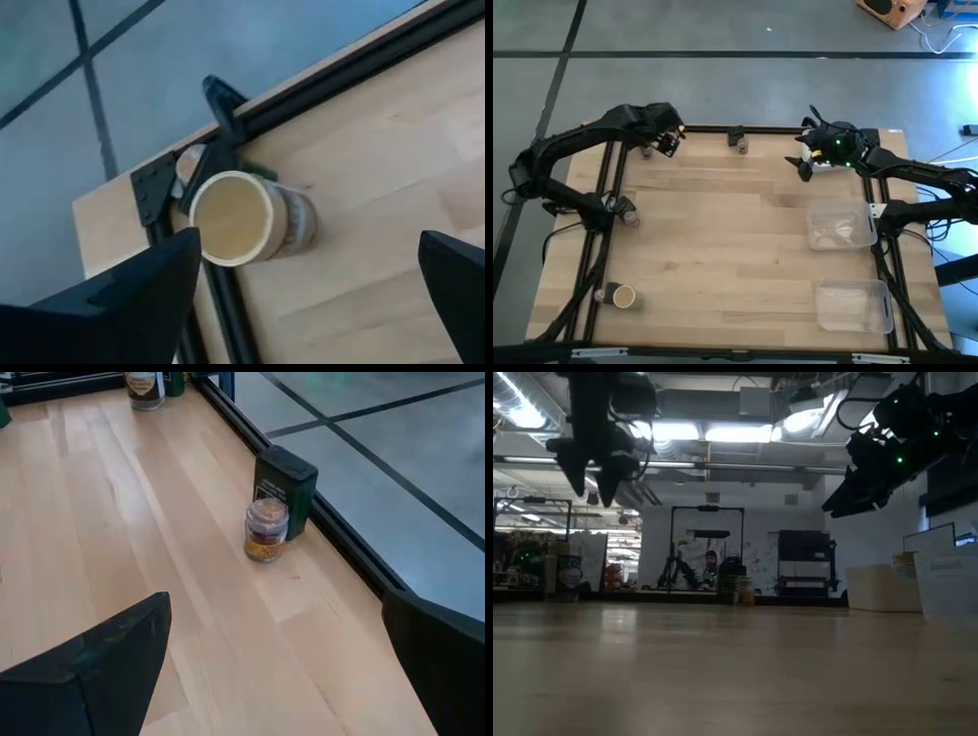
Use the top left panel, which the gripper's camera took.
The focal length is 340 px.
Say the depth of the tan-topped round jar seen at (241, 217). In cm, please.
Looks like 21.8 centimetres.
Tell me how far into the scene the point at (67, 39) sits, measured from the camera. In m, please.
The point at (67, 39) sits about 1.996 metres away.
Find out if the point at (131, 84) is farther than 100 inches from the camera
no
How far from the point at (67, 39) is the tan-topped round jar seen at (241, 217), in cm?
218.5 centimetres or so.
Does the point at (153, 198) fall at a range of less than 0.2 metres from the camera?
no
